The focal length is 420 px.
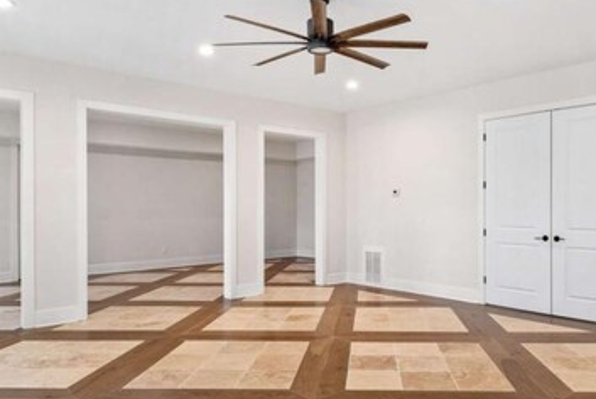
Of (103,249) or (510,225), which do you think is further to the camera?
(103,249)

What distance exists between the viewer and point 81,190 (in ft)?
17.4

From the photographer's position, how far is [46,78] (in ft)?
16.9

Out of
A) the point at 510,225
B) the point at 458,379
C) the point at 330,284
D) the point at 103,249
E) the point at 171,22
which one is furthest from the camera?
the point at 103,249

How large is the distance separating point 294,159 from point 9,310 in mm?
6318

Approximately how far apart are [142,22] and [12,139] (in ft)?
17.1

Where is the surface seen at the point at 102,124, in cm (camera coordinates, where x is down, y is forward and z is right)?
(-136, 828, -340)

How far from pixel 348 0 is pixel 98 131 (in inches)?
251

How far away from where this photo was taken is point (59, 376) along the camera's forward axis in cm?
354

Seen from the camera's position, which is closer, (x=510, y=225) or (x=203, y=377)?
(x=203, y=377)

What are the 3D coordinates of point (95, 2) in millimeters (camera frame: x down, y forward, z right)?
(-1557, 3640, -1544)

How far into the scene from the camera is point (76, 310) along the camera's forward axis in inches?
206

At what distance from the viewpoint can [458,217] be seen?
5513 mm

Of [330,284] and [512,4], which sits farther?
[330,284]

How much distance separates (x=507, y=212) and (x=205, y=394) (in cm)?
398

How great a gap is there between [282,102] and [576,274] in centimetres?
468

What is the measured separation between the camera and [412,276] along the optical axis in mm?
6115

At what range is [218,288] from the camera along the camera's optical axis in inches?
273

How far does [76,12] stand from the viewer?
12.6ft

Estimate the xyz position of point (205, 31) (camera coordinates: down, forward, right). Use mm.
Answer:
(-1536, 4035, -794)

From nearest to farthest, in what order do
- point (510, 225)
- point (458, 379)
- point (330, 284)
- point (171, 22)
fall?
1. point (458, 379)
2. point (171, 22)
3. point (510, 225)
4. point (330, 284)

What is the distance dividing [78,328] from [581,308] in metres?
5.50

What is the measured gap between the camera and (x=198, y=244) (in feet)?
31.8
